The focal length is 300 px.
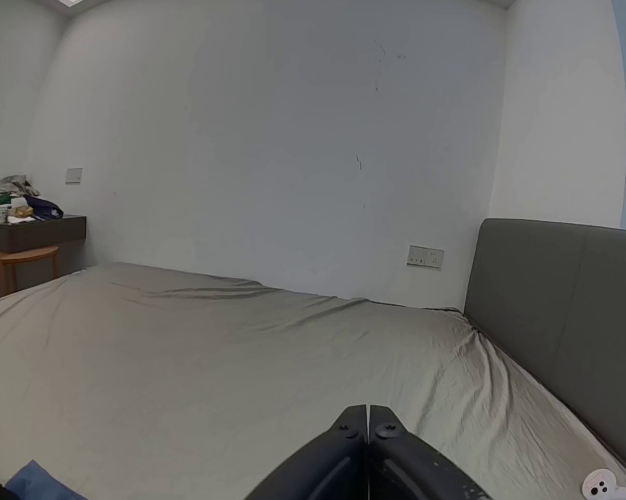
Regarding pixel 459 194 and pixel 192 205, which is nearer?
pixel 459 194

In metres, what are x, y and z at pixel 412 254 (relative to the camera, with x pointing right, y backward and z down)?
(0.475, -1.358, 0.018)

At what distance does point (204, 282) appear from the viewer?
4.424 feet

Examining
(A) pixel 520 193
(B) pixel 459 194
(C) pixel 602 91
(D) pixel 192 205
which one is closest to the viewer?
(C) pixel 602 91

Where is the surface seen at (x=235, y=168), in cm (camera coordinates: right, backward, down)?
(-39.1, -142.1, -40.3)

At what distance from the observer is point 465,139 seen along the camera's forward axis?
4.136 ft

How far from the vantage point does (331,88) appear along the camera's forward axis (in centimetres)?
132.0

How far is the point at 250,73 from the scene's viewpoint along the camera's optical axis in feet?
4.462

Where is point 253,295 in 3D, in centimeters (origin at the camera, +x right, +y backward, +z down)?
(-26.2, -127.6, 19.2)

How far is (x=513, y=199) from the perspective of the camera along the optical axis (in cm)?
106.5

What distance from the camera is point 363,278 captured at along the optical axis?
1.402 meters

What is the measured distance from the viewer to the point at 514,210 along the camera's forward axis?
1.049 metres

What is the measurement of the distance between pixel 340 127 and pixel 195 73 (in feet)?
2.911

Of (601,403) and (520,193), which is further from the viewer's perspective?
(520,193)

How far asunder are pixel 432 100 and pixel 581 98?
730mm

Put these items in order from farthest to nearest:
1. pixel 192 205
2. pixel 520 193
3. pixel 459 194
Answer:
pixel 192 205 → pixel 459 194 → pixel 520 193

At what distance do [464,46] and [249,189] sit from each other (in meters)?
1.352

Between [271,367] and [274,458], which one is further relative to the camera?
[271,367]

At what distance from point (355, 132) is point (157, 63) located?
1279 millimetres

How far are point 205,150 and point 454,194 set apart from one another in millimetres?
1263

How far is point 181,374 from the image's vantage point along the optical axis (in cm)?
62.4

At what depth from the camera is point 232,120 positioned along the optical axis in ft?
4.587

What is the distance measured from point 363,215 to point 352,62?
2.592ft
